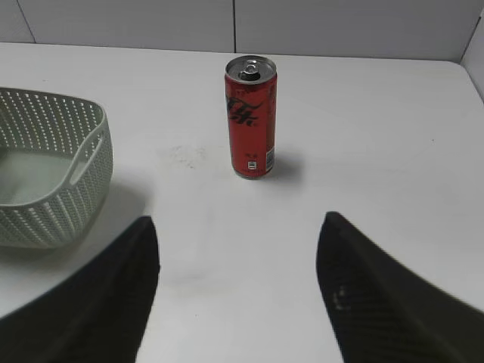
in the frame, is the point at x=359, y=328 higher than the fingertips No.
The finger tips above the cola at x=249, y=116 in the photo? No.
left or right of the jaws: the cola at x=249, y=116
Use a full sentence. With the gripper as reference, the cola at x=249, y=116 sits to the right.
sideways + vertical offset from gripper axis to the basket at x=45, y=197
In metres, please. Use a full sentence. In the end effector's frame, pointing the fingers straight at the basket at x=45, y=197 calls for a shift of 0.152 m to the left and 0.071 m down.
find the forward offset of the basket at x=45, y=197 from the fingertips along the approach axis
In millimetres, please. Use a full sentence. The approach-axis offset between the TCP and the basket at x=45, y=197 is 166 mm.
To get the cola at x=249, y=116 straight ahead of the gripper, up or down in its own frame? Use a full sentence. For pointing at the cola at x=249, y=116, the required vertical shift in the gripper frame is down.
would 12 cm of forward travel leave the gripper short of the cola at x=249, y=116 yes
